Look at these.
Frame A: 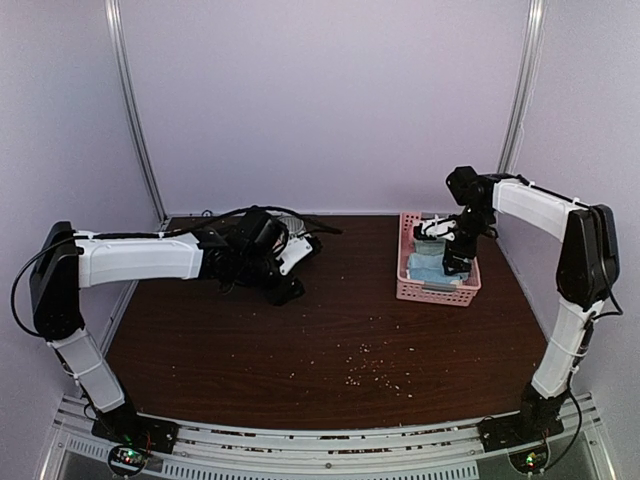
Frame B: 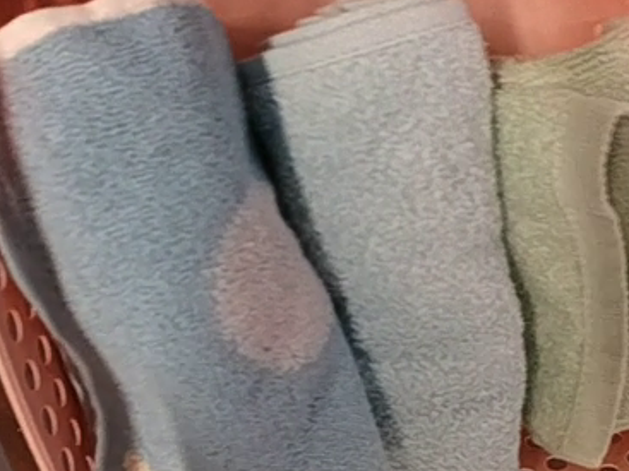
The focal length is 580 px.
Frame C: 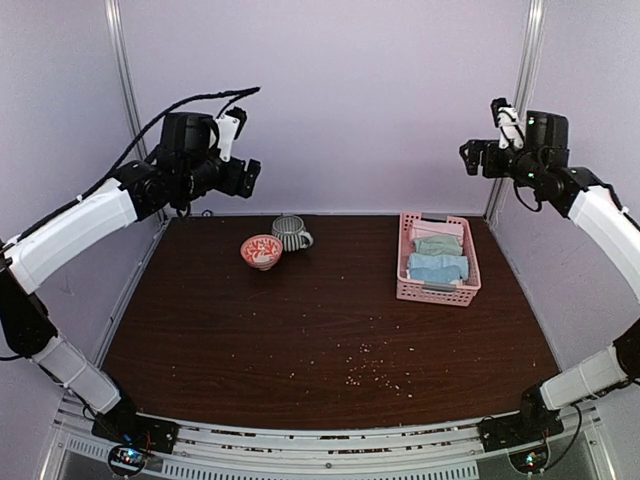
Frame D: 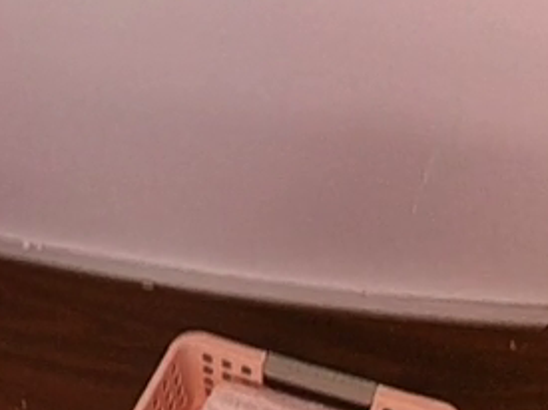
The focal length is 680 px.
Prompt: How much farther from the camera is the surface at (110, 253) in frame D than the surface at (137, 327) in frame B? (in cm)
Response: 53.0

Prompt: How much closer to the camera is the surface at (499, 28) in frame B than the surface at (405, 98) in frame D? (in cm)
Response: 28.8

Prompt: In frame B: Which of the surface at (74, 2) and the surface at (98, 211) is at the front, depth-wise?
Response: surface at (98, 211)

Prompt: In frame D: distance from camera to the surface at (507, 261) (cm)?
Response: 58.5

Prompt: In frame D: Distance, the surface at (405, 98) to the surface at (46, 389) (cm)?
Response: 37.1

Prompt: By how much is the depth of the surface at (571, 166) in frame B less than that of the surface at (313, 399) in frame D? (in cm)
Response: 34.5

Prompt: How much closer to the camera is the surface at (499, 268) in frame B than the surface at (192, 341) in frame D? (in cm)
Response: 33.0

